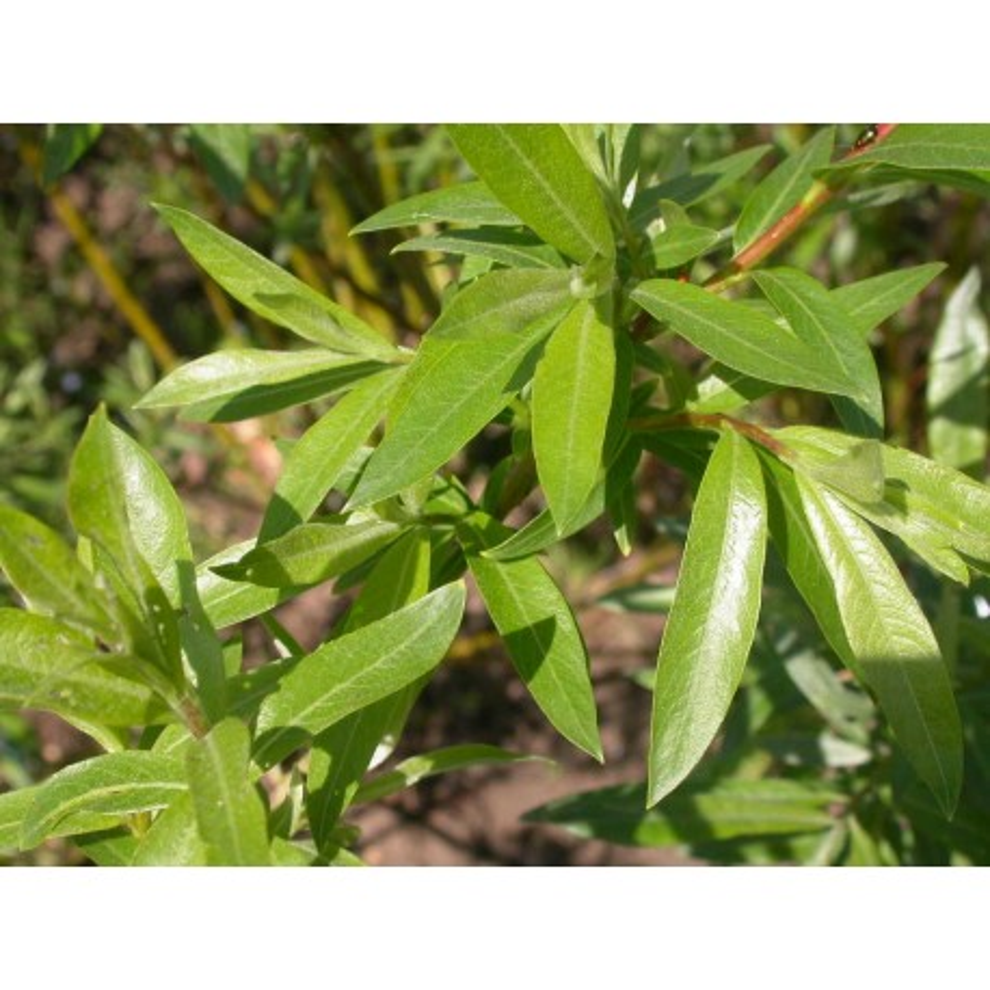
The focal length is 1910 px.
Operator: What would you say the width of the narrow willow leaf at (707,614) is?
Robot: roughly 1.6 centimeters
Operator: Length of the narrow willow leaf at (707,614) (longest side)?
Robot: roughly 7.0 centimeters
